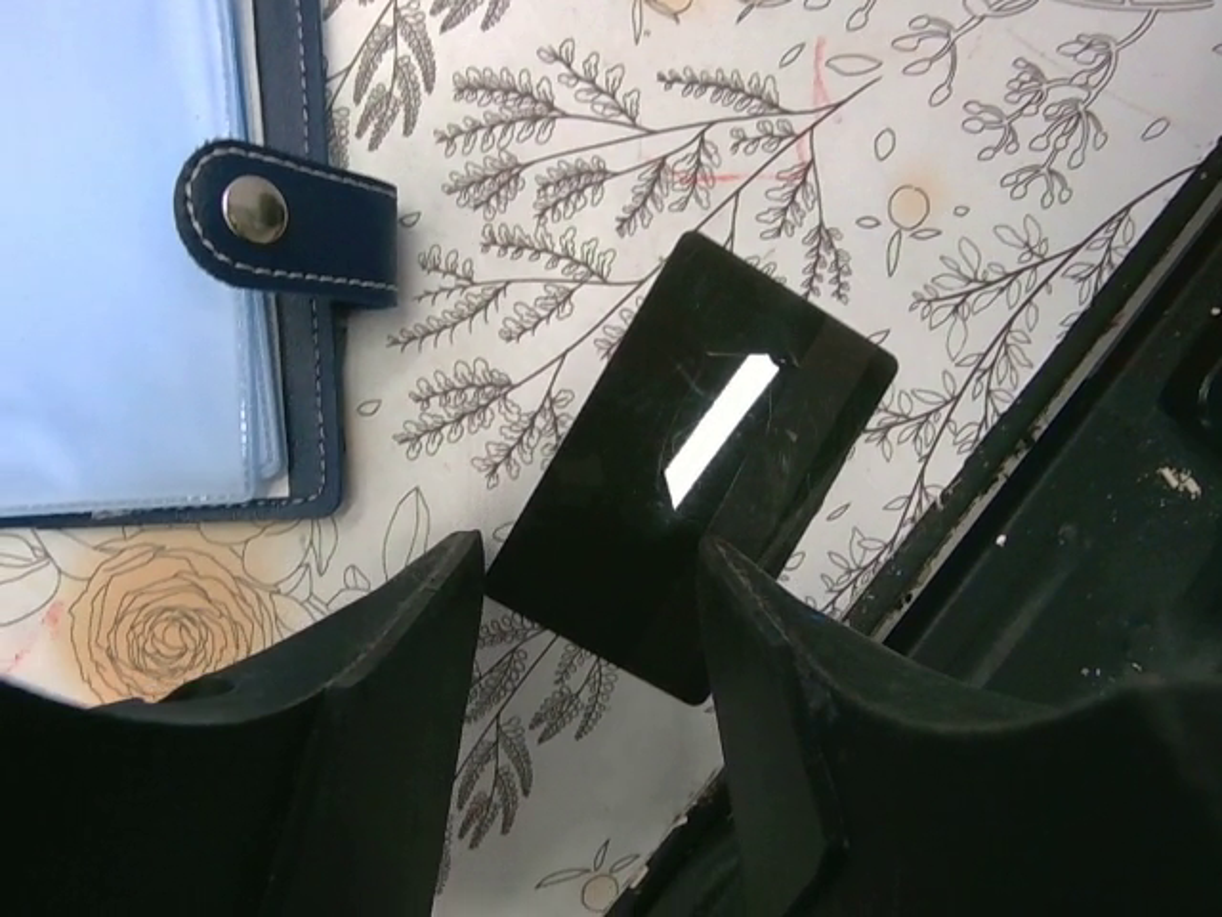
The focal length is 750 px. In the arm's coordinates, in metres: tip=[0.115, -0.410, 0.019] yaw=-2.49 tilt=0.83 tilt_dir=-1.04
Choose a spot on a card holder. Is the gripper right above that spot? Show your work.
Card holder: pixel (138, 148)
Going straight down, the gripper lands at: (585, 551)
Offset right in the image ≈ -0.081 m
Offset up in the image ≈ 0.074 m
Image right, in the arm's axes = (cos(yaw), sin(yaw)) = (cos(-2.49), sin(-2.49)) = (-0.795, -0.606)
Image up, in the arm's axes = (-sin(yaw), cos(yaw)) = (0.606, -0.795)
Move = offset right × image right + offset up × image up = -0.081 × (-0.795, -0.606) + 0.074 × (0.606, -0.795) = (0.109, -0.010) m
New position = tip + move = (0.115, -0.410) + (0.109, -0.010) = (0.224, -0.420) m
Distance to move = √(0.109² + (-0.010)²) = 0.109 m
Lined up (within 0.02 m)? 0.109 ≥ 0.02, so no
